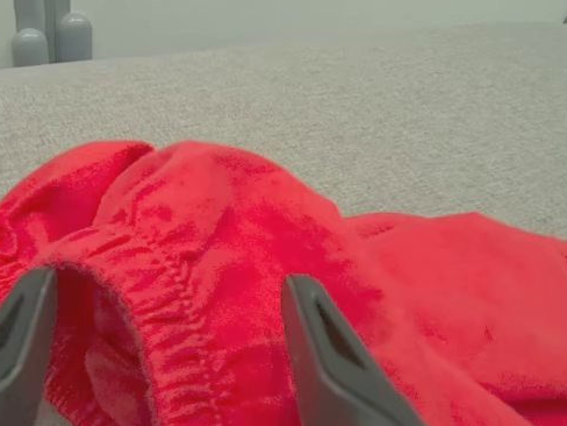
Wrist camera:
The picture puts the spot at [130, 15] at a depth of 634mm.
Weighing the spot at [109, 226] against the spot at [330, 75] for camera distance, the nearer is the spot at [109, 226].
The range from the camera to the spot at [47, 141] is 240mm.
